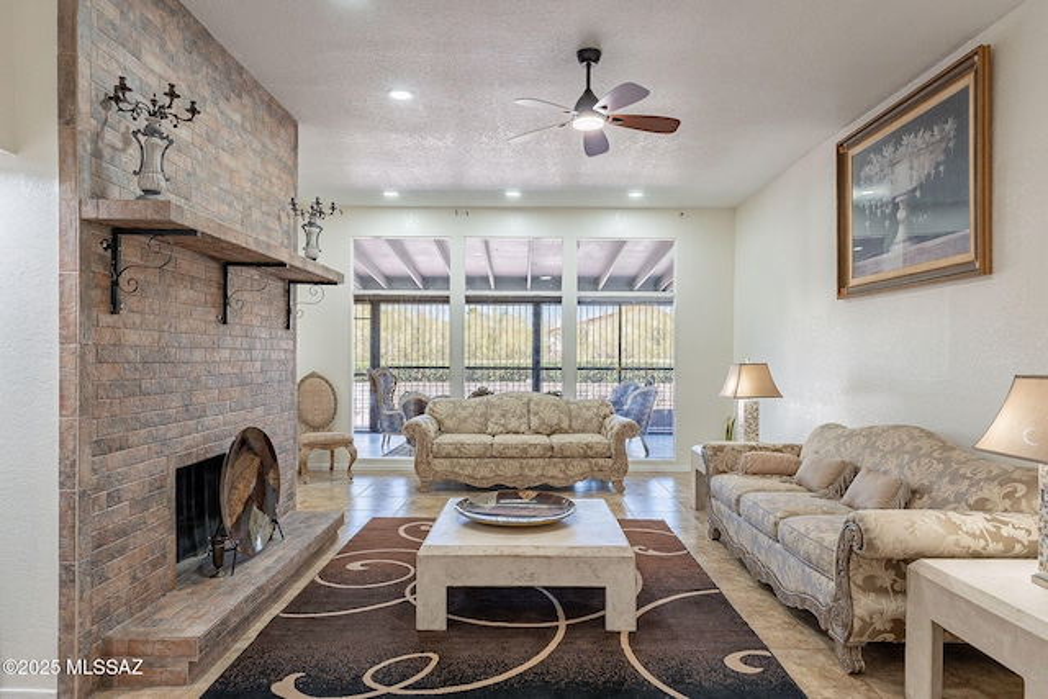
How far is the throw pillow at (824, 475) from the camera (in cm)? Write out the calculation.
Edge pixels: (800, 464), (847, 485)
Physical size ≈ 31.0 cm
Size in pixels = √((847 − 800)² + (485 − 464)²) = 51 px
Focal length ≈ 620 px
Distance = focal length × physical size ÷ size in pixels = 620 × 31.0 ÷ 51 = 376.9 cm
